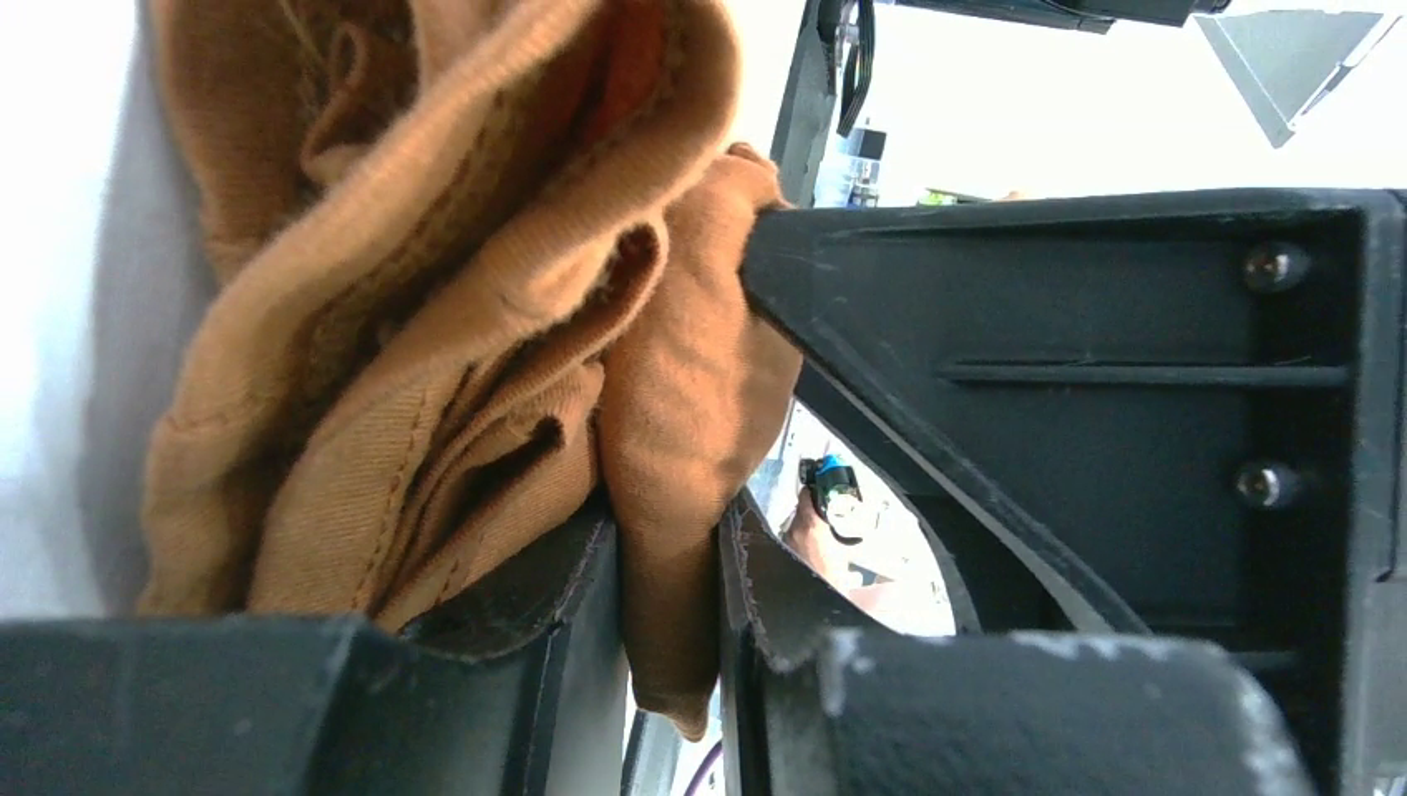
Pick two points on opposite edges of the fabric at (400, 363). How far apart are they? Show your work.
Real size ≈ 8.0 cm
Opposite edges: (187, 360), (797, 370)
Apparent size = √((797 - 187)² + (370 - 360)²) = 610 px
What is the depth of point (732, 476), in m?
0.115
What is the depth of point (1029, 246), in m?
0.105
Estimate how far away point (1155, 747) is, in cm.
3.0
